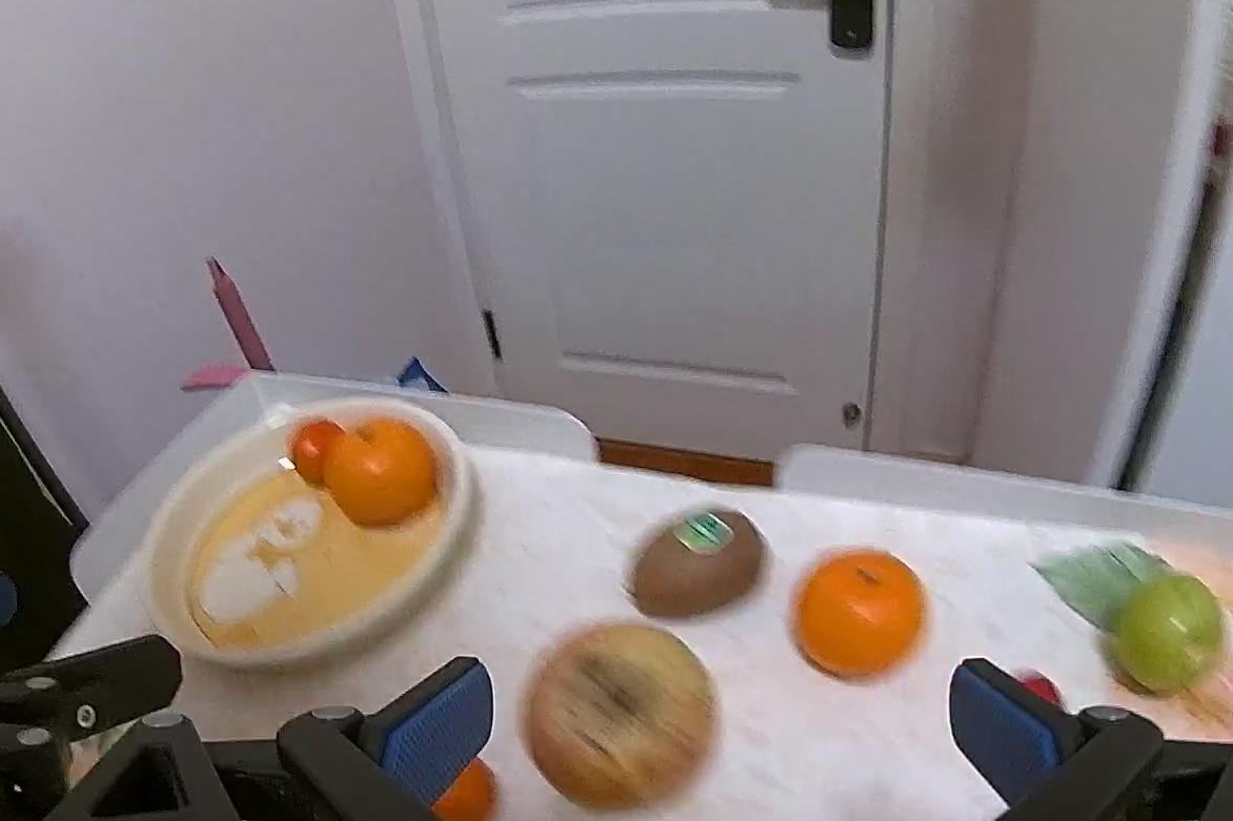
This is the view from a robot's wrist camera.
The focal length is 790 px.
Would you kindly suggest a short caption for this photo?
Assorted fruit on a white table
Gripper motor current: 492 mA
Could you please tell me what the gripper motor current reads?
492 mA
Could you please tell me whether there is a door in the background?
Yes, there is.
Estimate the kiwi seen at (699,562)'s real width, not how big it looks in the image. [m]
0.046
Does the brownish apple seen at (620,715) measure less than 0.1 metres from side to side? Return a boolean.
True
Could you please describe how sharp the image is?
The image is somewhat blurry, with visible motion blur on the objects on the table.
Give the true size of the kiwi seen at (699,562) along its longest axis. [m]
0.064
